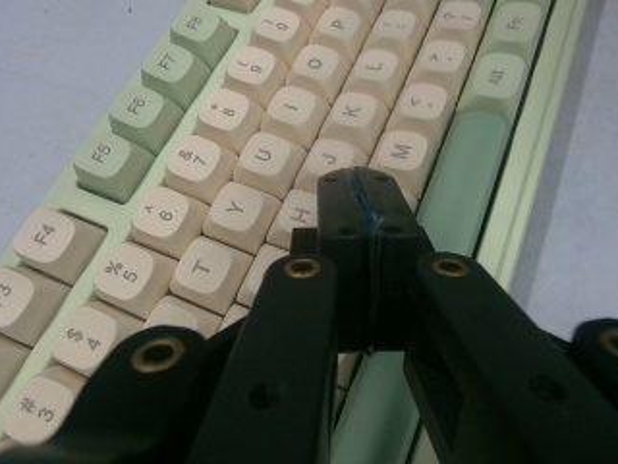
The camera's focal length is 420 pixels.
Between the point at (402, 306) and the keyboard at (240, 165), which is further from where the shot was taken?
The keyboard at (240, 165).

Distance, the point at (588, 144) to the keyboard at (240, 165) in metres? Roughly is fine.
0.12 m.

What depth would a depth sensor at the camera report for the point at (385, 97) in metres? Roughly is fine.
0.13 m.

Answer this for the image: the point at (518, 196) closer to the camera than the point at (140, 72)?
Yes.

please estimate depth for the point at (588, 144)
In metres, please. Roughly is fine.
0.14 m.

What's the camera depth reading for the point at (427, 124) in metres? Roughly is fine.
0.12 m.

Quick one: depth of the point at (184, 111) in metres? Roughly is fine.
0.14 m.

